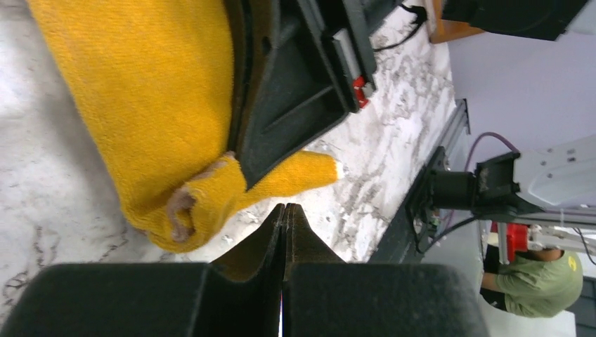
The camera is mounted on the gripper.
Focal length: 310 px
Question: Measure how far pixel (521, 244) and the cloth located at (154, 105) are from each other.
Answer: ~154.6 centimeters.

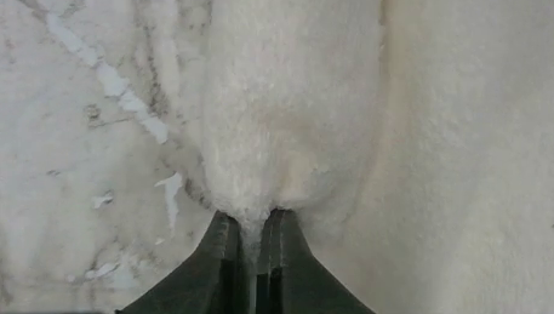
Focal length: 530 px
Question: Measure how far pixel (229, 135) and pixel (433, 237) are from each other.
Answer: ~6.9 centimeters.

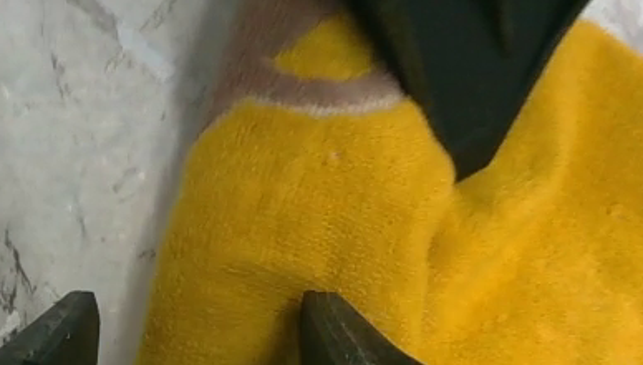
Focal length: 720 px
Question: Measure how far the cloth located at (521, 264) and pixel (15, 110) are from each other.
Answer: ~13.1 centimeters.

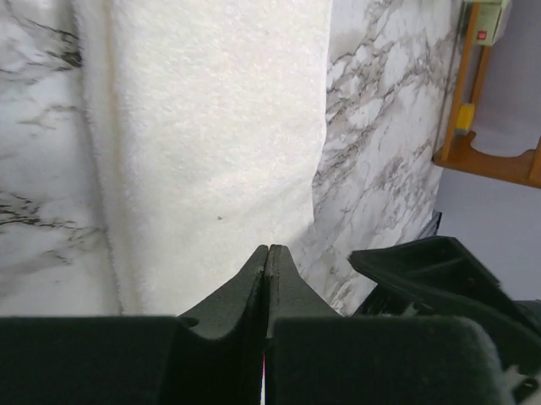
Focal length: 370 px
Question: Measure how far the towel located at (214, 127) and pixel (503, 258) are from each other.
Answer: ~82.5 centimeters.

